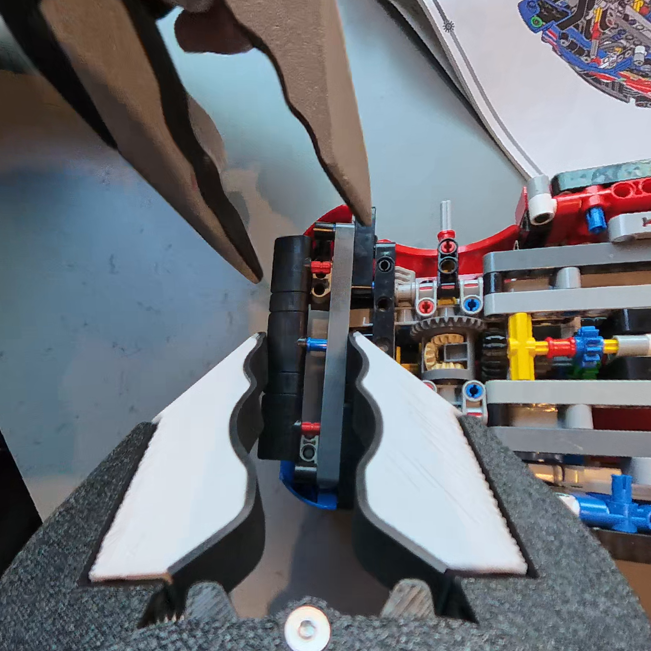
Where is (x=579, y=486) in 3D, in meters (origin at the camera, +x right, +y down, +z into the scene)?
(0.081, 0.053, 0.123)

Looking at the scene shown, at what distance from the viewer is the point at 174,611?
5.8 cm

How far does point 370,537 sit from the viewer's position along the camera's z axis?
0.068 metres

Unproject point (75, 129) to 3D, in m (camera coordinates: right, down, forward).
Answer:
(-0.171, -0.129, 0.282)

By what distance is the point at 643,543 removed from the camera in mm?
110

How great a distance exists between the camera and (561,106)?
0.794 feet

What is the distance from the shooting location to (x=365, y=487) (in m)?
0.074

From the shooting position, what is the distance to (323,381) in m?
0.147

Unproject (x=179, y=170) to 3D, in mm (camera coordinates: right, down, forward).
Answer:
(-49, -50, 138)

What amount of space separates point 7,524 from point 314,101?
0.250 metres

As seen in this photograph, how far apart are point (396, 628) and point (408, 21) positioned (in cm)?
31.5

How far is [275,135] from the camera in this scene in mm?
262

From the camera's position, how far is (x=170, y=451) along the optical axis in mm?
80

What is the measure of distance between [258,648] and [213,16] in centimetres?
20.6

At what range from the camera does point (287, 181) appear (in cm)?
25.0

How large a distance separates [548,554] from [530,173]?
218 millimetres
